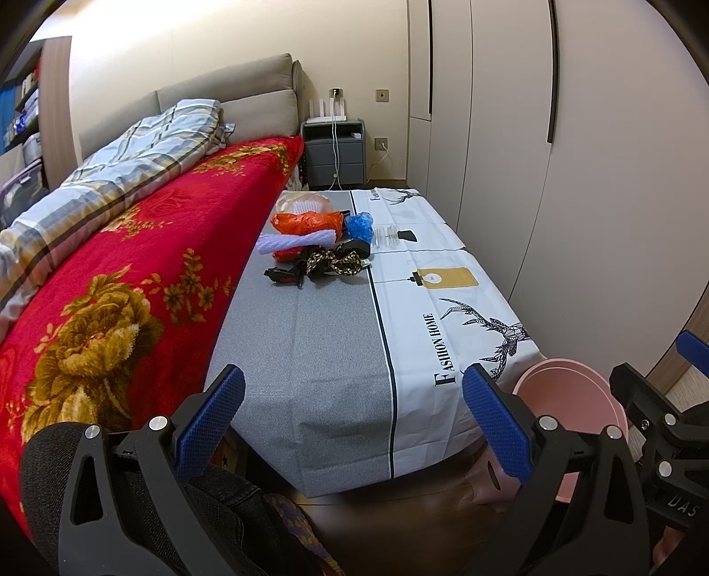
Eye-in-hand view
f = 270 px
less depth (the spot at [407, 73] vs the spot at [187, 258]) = spot at [187, 258]
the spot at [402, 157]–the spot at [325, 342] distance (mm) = 1692
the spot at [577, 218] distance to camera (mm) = 403
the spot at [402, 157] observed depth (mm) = 1701
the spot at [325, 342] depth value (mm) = 367
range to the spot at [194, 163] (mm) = 869
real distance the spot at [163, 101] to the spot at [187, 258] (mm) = 1602
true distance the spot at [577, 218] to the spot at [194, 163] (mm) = 1242
